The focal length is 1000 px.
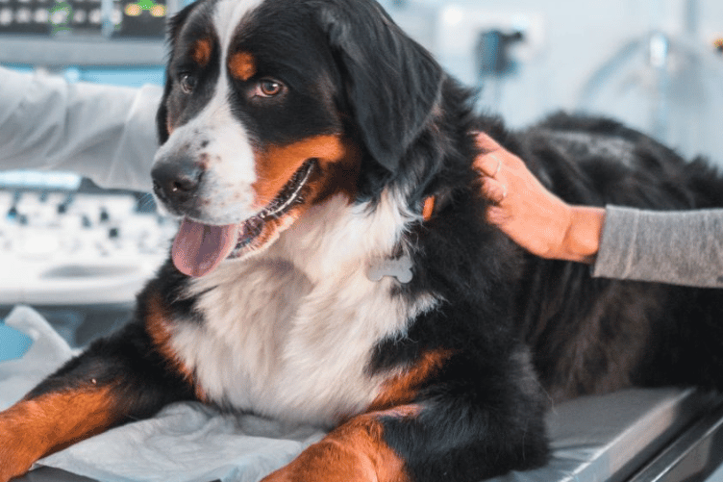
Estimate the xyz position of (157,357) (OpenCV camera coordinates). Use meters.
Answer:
(-0.27, 0.15, 1.32)

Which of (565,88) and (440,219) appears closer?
(440,219)

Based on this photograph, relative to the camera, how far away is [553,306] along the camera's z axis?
1.51 metres

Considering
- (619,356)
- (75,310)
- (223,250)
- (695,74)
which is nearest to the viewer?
(223,250)

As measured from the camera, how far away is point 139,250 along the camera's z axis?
7.41ft

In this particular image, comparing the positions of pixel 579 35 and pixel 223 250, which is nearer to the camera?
pixel 223 250

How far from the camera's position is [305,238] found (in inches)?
50.3

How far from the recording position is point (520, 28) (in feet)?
10.2

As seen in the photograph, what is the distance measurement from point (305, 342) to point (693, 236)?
56 cm

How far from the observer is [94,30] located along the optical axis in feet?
8.01

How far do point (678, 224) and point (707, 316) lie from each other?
1.27 feet

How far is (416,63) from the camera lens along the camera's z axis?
1224mm

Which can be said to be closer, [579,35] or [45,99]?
[45,99]

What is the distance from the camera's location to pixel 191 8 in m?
1.31

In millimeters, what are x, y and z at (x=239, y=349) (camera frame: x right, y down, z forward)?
(-156, 139, 1290)

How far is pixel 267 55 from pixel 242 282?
31 centimetres

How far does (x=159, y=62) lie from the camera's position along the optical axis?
2389mm

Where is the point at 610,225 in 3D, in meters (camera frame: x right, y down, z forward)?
(0.34, -0.02, 1.37)

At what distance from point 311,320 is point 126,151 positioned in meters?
0.76

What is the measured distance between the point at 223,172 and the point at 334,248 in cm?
19

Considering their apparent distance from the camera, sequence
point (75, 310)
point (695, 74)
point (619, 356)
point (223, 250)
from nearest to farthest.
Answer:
point (223, 250) → point (619, 356) → point (75, 310) → point (695, 74)

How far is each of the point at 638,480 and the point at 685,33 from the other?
1.93 meters

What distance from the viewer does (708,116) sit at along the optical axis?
9.72ft
